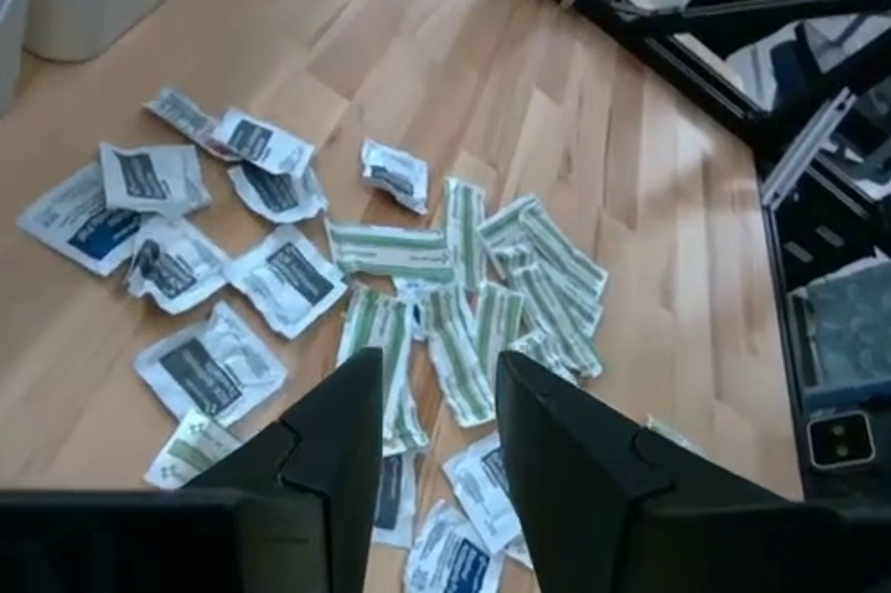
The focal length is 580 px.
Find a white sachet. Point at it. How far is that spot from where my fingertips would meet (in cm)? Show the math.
Where the fingertips would meet: pixel (447, 387), depth: about 11.0 cm
White sachet: pixel (212, 371), depth: about 27.1 cm
Forward = object depth - fingertip depth = 27.1 - 11.0 = 16.1 cm
Right of the fingertips: about -9.4 cm
Down from the fingertips: about 2.1 cm
Total distance = sqrt(forward^2 + right^2 + down^2) = sqrt(16.1^2 + (-9.4)^2 + 2.1^2) = 18.8 cm
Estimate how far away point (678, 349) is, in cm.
45.8
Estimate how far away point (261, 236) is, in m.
0.323
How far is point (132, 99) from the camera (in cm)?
32.4
